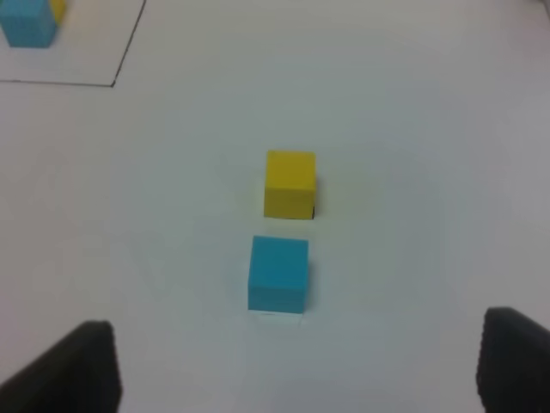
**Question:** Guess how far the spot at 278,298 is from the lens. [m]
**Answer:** Estimated at 0.373 meters.

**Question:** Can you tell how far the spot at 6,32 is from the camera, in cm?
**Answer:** Depth: 54.0 centimeters.

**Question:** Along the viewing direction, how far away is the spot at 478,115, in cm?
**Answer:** It's 54.0 centimeters away.

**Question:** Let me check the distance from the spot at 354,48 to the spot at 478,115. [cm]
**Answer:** 15.7 centimeters or so.

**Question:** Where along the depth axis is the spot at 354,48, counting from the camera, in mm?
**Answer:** 598 millimeters.

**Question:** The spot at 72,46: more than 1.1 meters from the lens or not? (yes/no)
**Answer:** No.

